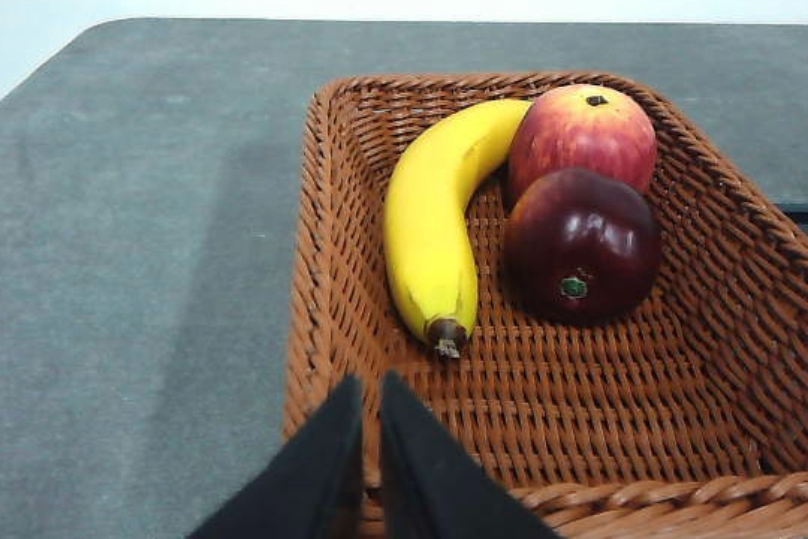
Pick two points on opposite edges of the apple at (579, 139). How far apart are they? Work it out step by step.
Real span ≈ 6.7 cm
Opposite edges: (512, 144), (655, 135)
Span in the image = √((655 - 512)² + (144 - 135)²) = 143 px
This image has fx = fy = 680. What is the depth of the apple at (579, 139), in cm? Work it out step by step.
Depth = focal length × real span / span in the image = 680 × 6.7 / 143 = 31.9 cm
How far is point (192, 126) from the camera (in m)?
0.485
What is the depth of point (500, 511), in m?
0.078
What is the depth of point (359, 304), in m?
0.262
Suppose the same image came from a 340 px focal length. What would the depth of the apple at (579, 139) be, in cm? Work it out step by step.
Depth = focal length × real span / span in the image = 340 × 6.7 / 143 = 15.9 cm
